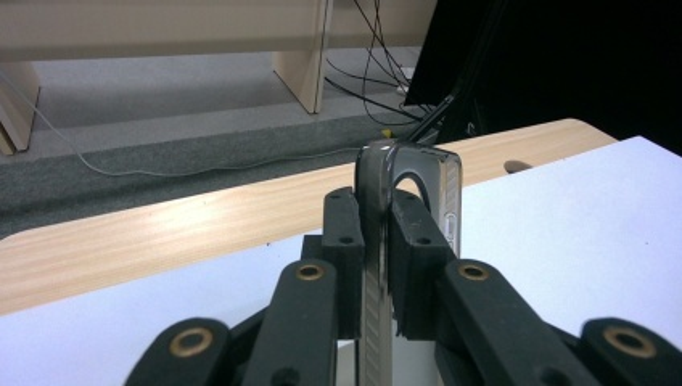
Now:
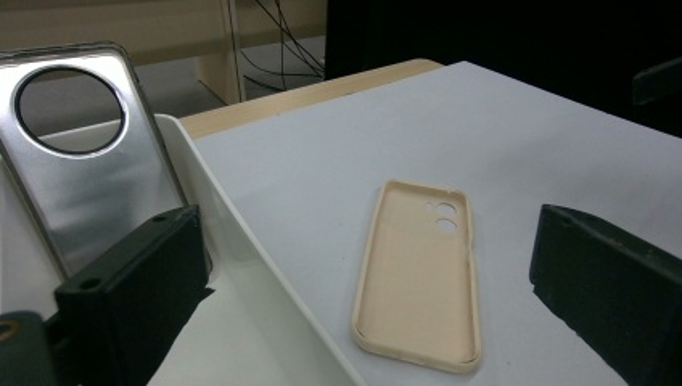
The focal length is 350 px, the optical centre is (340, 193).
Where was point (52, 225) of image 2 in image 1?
out of view
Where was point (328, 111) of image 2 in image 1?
[507, 196]
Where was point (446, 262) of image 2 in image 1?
out of view
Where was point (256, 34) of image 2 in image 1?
[346, 36]
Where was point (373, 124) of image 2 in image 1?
[567, 226]
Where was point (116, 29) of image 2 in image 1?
[213, 15]
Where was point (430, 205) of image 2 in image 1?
out of view
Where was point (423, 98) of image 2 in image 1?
[612, 191]
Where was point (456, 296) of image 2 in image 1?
out of view
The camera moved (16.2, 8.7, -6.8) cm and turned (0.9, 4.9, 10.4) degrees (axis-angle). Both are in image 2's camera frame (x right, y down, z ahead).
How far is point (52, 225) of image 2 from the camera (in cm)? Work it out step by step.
In image 1: out of view, so can't triangulate
Depth ≈ 19.9 cm
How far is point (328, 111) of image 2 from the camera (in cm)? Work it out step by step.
In image 1: (507, 196)
Lens distortion: small
Corrected for the turn = (507, 196) rotated by (-0.9, -4.9, -10.4) degrees = (470, 175)
Disparity in x = 470 − 328 = 142 px
Pixels from centre = 470 − 340 = 130 px
Depth = (focal length × move right − pixels from centre × move ahead) / disparity = (350 × 16.2 − 130 × (-6.8)) / 142 = (5670 − (-884)) / 142 = 6554 / 142 = 46.2 cm
